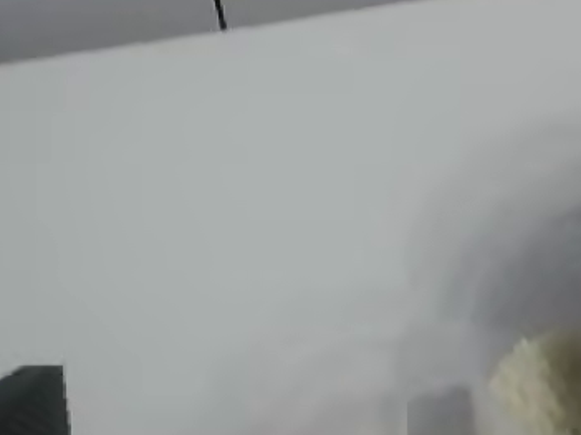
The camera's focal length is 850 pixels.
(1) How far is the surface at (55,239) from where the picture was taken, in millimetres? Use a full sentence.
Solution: The surface at (55,239) lies at roughly 348 millimetres from the camera.
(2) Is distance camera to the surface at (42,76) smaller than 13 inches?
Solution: No.
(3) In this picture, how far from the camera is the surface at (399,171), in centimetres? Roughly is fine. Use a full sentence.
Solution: The surface at (399,171) is at a depth of 35 centimetres.
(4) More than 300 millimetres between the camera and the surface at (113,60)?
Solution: Yes.
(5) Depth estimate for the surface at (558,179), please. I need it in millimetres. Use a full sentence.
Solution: The surface at (558,179) appears at a camera distance of 330 millimetres.
